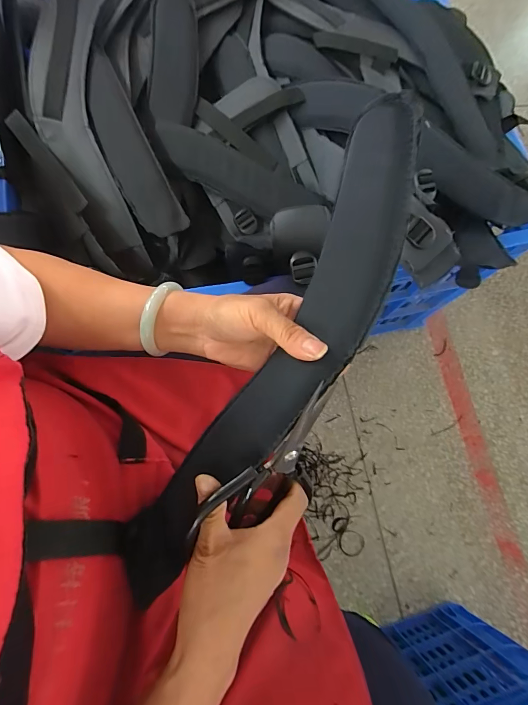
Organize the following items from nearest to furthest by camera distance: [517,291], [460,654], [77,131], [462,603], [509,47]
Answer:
[77,131]
[460,654]
[462,603]
[517,291]
[509,47]

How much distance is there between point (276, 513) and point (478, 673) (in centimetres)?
55.7

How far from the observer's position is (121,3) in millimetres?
527

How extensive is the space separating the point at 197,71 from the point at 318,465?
781 mm

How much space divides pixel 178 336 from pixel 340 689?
35.8 cm

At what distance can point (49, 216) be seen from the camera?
1.707 feet

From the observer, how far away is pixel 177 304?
30.1cm

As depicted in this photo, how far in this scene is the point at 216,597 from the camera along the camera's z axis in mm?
248

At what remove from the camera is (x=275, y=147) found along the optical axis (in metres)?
0.527

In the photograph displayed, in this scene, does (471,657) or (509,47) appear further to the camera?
(509,47)

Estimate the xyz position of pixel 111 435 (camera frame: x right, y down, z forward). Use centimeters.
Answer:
(-14.3, 7.8, 33.0)

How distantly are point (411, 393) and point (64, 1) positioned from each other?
95.8cm

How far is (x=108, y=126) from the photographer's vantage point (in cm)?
48.4

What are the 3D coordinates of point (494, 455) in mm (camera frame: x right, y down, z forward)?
(551, 248, 838)

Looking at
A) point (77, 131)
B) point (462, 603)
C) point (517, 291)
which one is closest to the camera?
point (77, 131)

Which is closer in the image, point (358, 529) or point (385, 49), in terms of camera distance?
point (385, 49)

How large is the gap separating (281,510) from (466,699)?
511 millimetres

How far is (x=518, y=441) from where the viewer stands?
85.0 centimetres

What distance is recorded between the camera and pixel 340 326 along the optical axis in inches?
10.18

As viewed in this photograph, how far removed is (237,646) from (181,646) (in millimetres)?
39

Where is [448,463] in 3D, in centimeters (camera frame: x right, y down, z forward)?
(43.4, 26.3, 82.5)

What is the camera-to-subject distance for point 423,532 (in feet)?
2.561

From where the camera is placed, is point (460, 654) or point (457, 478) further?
point (457, 478)
